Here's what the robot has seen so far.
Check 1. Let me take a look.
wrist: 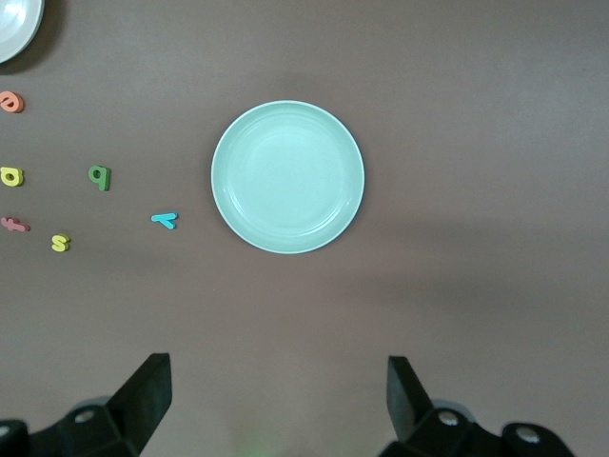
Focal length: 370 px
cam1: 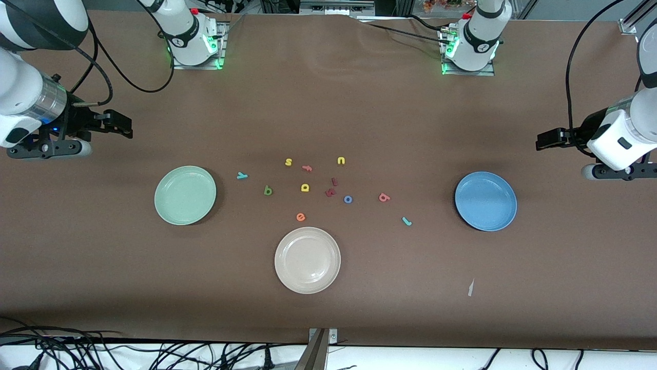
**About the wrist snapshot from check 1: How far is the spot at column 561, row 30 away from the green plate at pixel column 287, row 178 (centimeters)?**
Around 38.7 cm

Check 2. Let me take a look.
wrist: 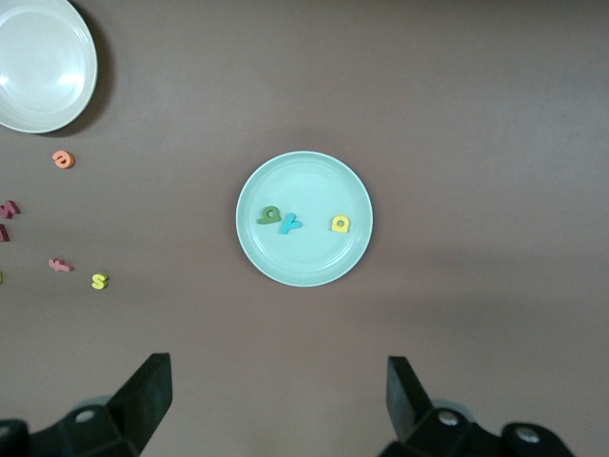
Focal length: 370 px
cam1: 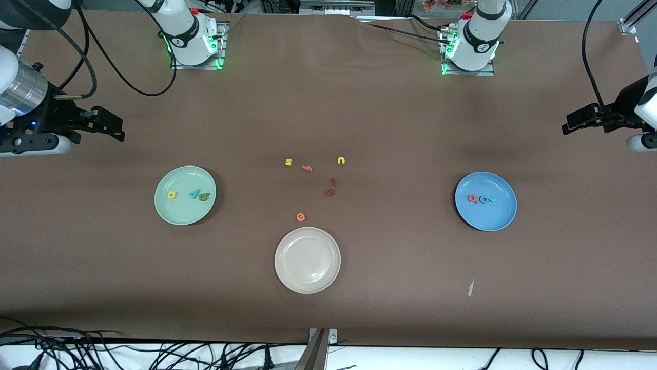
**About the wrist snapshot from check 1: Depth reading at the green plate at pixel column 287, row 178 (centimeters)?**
Around 49.7 cm

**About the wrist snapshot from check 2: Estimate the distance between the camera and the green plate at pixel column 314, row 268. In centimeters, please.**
Around 56.5 cm

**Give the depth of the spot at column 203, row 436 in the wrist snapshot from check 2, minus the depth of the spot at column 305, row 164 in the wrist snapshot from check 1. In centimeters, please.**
14.3 cm

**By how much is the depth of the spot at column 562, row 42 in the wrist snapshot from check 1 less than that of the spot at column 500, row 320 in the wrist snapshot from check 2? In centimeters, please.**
12.4 cm

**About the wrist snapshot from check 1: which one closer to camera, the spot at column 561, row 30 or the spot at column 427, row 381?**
The spot at column 561, row 30

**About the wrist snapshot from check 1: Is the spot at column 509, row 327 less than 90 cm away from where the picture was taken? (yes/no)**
Yes

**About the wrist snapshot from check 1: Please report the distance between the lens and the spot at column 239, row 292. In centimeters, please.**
Around 54.8 cm

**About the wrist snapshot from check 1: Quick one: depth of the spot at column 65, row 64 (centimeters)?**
Around 46.7 cm

